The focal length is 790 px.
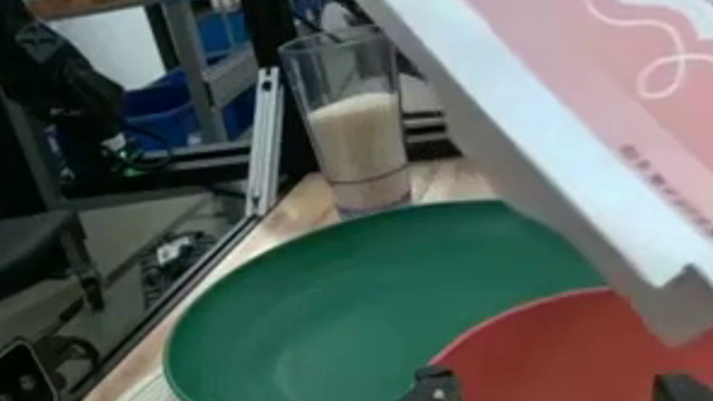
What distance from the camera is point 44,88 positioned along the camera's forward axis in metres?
0.868

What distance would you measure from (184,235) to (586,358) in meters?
0.485

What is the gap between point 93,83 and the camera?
2.947 feet

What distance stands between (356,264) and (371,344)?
8.3 centimetres

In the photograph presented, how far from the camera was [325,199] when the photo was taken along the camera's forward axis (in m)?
0.746

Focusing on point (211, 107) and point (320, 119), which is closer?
point (320, 119)

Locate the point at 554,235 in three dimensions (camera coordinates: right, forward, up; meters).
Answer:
(0.129, 0.494, -0.022)

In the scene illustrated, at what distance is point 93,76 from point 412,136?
0.352 m

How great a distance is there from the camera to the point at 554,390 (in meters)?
0.305

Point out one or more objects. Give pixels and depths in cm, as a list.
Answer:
- small red bowl [549, 390]: 30.5 cm

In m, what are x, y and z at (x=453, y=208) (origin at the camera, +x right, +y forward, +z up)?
(0.068, 0.536, -0.006)

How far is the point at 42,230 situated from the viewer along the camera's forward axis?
1.846 m

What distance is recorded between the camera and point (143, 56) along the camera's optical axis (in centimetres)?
336.6

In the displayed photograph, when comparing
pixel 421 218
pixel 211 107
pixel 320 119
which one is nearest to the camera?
pixel 421 218

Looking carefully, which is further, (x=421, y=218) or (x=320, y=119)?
(x=320, y=119)

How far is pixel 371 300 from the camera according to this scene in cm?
50.5

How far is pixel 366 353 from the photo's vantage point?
0.450 m

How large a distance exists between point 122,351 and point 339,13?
0.413 m
